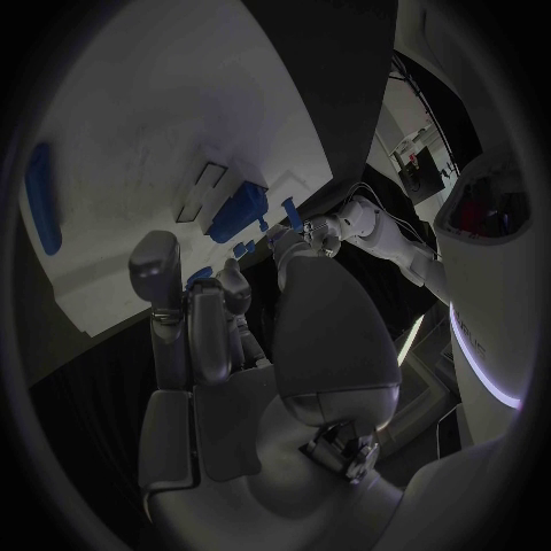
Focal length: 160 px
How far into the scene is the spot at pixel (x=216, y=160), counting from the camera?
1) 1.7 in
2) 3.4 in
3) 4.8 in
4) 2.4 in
2) 3.4 in

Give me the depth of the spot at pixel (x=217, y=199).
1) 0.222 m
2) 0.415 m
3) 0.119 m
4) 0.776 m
3) 0.119 m

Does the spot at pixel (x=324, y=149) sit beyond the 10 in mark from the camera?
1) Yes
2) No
2) No

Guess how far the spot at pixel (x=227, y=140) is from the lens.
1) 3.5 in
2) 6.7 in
1) 3.5 in

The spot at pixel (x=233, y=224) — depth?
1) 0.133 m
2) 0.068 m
1) 0.133 m

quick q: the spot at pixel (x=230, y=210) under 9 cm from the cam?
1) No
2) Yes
1) No

